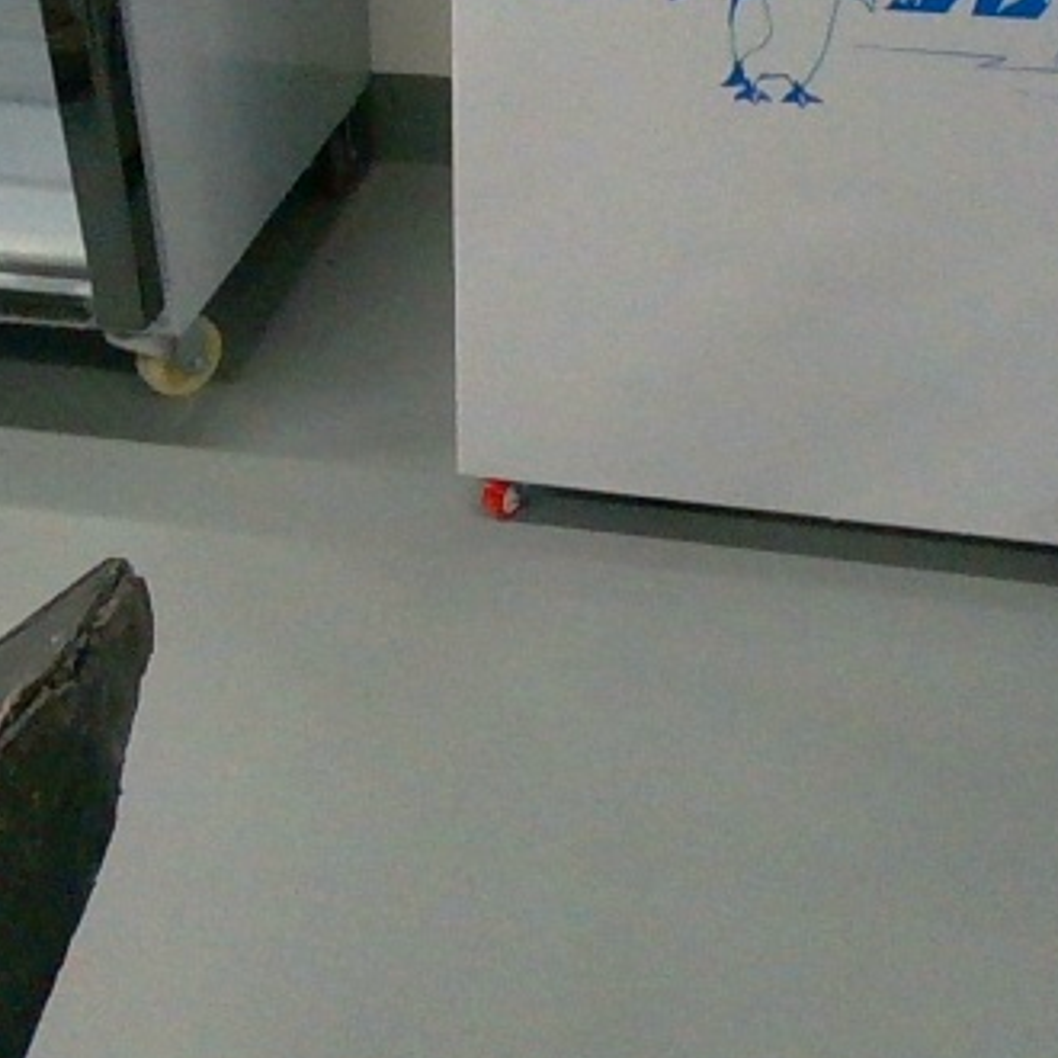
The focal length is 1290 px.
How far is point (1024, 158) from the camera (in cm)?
70.2
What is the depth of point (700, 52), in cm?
70.0
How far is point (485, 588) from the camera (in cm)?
86.3
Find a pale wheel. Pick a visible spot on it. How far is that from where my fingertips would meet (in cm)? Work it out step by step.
Where the fingertips would meet: at (652, 619), depth ≈ 10.2 cm
Pale wheel: at (181, 357), depth ≈ 99.3 cm
Forward = object depth - fingertip depth = 99.3 - 10.2 = 89.1 cm
Right of the fingertips ≈ -28.8 cm
Down from the fingertips ≈ -1.5 cm
Distance = √(forward² + right² + down²) = √(89.1² + (-28.8)² + (-1.5)²) = 93.7 cm
